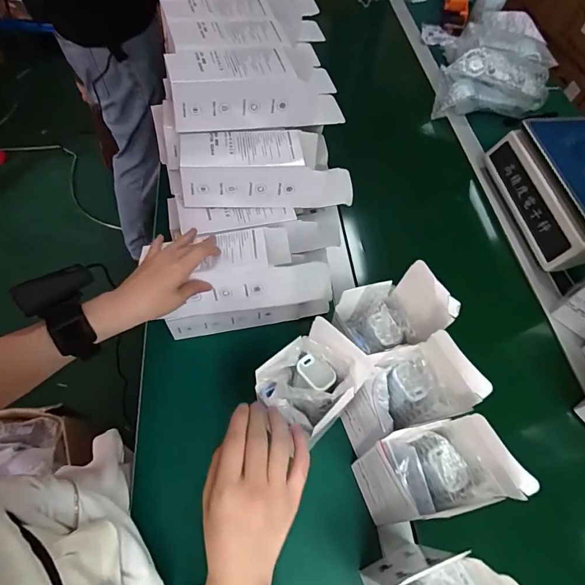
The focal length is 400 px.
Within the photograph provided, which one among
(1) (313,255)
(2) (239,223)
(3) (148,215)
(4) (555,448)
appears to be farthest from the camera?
(3) (148,215)

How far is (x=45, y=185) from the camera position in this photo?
164.3 cm

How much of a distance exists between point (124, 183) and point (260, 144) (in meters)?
0.853

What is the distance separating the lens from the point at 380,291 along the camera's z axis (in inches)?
18.07

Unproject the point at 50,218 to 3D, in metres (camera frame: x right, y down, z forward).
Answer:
(-1.007, -0.311, 1.624)

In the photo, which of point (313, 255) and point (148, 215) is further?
point (148, 215)

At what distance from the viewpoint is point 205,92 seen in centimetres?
47.0

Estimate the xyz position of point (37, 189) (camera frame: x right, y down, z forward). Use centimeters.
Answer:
(-107.2, -43.9, 163.1)

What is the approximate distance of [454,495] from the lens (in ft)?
1.268

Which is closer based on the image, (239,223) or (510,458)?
(510,458)

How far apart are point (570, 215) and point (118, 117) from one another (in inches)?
41.39

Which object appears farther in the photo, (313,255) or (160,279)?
(313,255)

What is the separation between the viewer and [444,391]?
40.2 centimetres

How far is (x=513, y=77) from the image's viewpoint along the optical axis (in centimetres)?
83.2

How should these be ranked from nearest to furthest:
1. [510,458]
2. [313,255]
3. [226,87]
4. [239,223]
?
[510,458] < [226,87] < [239,223] < [313,255]

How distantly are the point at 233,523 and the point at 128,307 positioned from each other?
0.236m

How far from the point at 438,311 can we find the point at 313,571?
340 mm

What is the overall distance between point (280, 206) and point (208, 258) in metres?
0.140

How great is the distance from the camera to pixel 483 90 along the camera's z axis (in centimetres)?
85.3

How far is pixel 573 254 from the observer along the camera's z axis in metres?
0.638

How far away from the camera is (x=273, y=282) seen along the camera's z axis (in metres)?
0.501

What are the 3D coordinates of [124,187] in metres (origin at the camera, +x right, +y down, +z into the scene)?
(-0.534, -0.334, 1.229)

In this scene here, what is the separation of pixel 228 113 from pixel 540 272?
0.592 metres
